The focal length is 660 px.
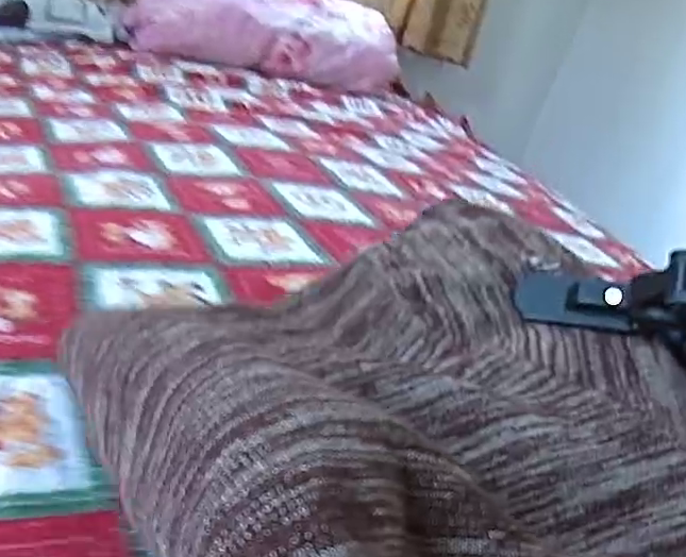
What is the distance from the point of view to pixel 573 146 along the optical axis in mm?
2136

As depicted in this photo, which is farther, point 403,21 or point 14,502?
point 403,21

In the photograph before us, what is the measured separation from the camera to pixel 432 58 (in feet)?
6.42

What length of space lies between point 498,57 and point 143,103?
1.56 m

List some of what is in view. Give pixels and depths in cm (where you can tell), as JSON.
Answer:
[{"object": "brown marled knit garment", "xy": [464, 517]}, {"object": "pink pillow", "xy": [262, 21], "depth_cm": 128.0}]

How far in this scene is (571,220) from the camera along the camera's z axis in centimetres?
93.7

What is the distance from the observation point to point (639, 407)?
184 mm

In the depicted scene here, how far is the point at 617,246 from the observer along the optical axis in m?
0.91

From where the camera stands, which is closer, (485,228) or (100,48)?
(485,228)

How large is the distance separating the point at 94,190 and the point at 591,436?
444 mm

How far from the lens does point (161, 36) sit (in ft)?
3.98

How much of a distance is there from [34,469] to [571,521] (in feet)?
0.66

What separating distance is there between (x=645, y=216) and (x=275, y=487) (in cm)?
199.4

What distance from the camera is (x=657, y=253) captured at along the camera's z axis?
5.929 ft

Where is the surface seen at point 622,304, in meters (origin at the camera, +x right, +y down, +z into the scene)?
(0.094, 0.004, 0.206)

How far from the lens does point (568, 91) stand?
2.16 meters

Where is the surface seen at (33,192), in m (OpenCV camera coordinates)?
(-0.238, -0.080, 0.471)

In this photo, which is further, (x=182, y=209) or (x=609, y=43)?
(x=609, y=43)
